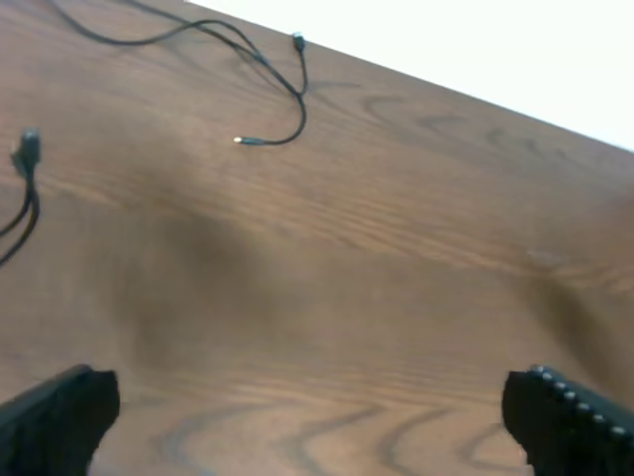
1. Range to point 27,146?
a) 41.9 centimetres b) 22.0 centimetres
a)
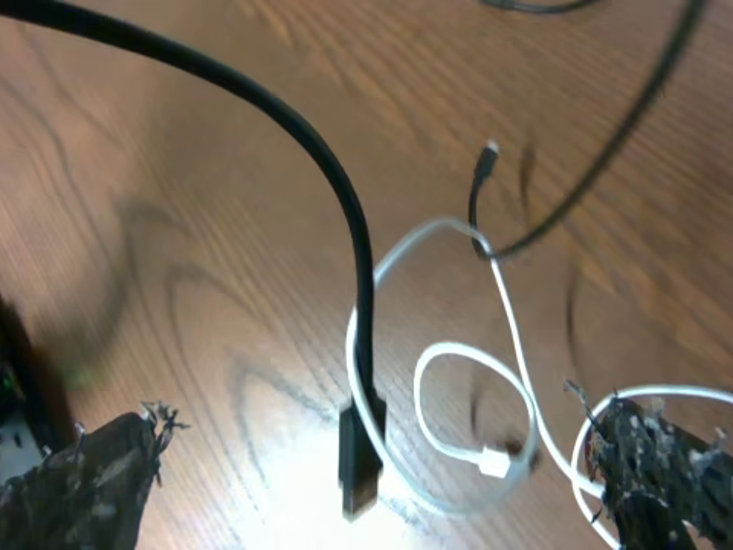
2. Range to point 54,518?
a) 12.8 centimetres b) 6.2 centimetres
b)
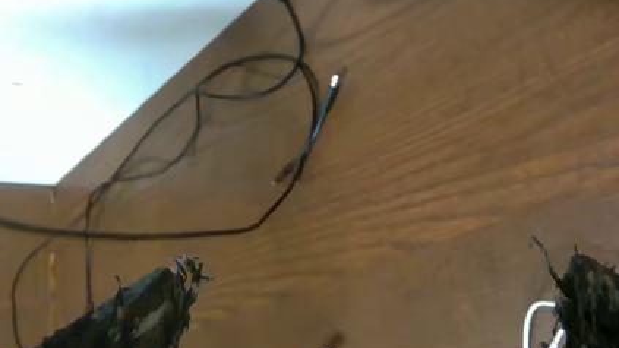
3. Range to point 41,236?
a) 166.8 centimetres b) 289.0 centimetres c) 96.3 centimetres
c)
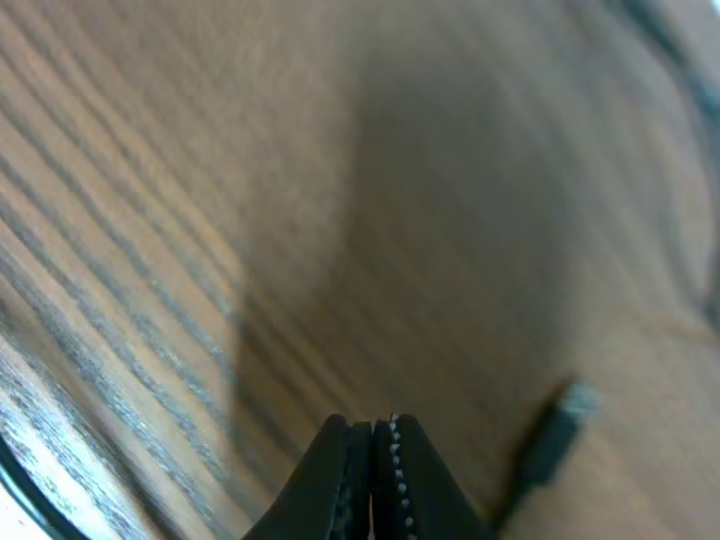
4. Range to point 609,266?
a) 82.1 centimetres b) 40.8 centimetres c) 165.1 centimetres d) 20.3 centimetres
d)
